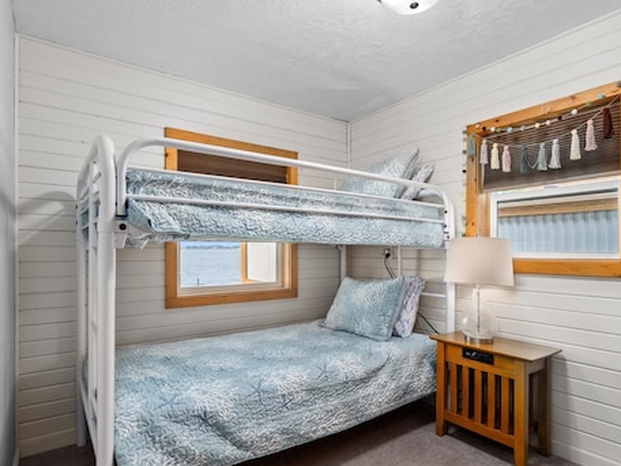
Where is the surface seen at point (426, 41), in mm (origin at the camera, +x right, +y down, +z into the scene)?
(715, -1174, 2344)

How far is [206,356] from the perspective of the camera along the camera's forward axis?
7.42ft

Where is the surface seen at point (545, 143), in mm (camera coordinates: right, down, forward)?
(1472, -557, 2392)

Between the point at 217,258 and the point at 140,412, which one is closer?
the point at 140,412

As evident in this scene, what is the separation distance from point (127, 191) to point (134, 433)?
0.98 m

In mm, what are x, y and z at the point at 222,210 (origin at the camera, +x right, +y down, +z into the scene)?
(-396, -100, 1699)

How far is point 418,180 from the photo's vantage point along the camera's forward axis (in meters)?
2.91

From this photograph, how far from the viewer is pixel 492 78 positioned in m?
2.62

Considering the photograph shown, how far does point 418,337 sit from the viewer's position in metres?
2.74

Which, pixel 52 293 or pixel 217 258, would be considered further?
pixel 217 258

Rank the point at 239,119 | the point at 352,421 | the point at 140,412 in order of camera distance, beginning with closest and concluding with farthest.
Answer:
the point at 140,412 < the point at 352,421 < the point at 239,119

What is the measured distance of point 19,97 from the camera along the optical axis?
2248mm

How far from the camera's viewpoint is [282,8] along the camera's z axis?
2.02 metres

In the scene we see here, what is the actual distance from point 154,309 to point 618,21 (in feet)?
10.8

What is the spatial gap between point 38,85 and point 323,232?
197 centimetres

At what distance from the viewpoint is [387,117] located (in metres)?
3.37

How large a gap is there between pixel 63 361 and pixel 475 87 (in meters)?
3.30

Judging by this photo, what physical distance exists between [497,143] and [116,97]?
2.61 m

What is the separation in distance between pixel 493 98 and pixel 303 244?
1871 millimetres

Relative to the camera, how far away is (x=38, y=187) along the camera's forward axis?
7.53 ft

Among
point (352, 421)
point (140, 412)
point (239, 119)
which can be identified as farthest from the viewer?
point (239, 119)

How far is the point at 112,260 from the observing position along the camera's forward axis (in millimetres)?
1538

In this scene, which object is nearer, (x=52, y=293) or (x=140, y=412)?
(x=140, y=412)
